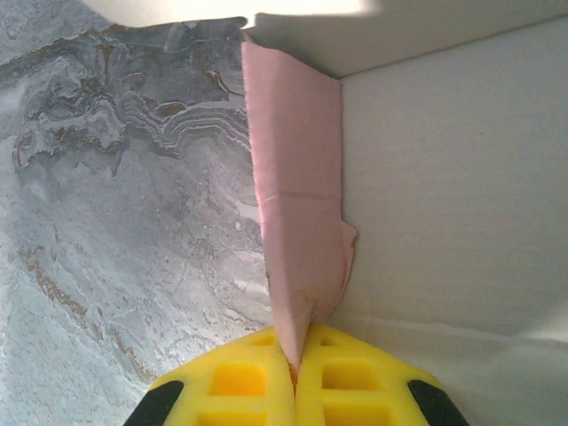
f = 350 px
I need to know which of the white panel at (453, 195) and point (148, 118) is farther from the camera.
point (148, 118)

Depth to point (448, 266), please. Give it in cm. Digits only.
8.6

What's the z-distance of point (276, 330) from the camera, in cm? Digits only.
8.0

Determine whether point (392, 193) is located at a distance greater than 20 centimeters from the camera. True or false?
False.

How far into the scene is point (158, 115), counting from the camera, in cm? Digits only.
14.1

